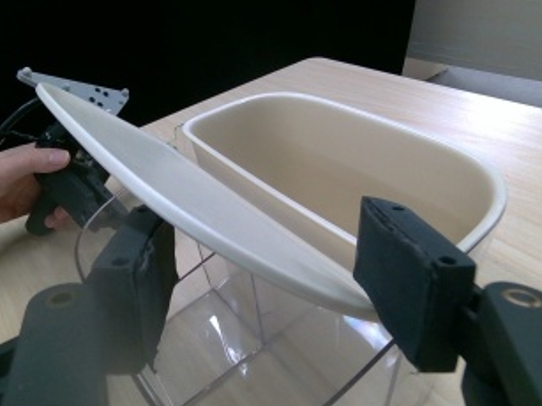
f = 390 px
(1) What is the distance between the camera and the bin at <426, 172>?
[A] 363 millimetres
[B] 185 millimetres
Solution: [B] 185 millimetres
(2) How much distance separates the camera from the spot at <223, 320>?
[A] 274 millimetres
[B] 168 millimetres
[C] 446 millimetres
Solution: [A] 274 millimetres
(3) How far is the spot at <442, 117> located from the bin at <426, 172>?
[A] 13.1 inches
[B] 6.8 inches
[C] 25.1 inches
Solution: [A] 13.1 inches
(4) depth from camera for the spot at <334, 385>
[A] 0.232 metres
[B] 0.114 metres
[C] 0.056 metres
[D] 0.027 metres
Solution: [A] 0.232 metres
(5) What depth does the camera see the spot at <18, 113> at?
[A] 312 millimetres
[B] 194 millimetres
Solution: [A] 312 millimetres
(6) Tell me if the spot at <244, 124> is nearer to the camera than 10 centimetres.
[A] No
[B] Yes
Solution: [A] No
